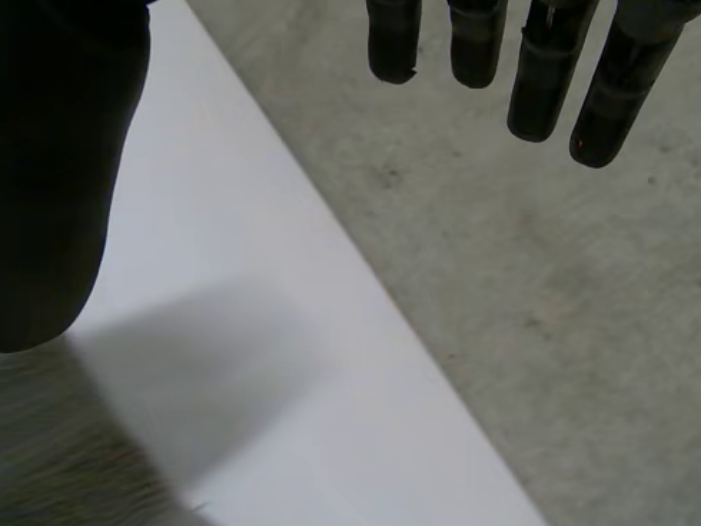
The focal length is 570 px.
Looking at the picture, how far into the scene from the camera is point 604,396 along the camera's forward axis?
528mm

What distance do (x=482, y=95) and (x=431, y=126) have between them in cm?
5.6

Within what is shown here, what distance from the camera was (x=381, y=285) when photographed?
23.30 inches

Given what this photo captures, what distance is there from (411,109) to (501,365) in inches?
10.62

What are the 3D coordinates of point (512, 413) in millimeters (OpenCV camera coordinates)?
(166, 154, 566)

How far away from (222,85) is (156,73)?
0.083 meters

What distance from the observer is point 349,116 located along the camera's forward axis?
57.7 centimetres

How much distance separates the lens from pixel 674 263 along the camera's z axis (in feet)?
1.593

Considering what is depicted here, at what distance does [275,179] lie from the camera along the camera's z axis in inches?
21.63

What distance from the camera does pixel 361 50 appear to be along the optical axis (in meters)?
0.561

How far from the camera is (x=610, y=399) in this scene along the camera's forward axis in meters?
0.526

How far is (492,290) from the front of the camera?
55.2 cm

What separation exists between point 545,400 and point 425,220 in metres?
0.216

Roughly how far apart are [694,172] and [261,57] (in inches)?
17.01

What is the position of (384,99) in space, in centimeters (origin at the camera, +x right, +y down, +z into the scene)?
(3.4, -16.2, 56.0)

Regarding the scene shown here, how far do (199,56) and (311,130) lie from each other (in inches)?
5.12

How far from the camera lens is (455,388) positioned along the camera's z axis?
1.911ft

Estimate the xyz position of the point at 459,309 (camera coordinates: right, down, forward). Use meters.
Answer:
(0.111, 0.047, 0.568)
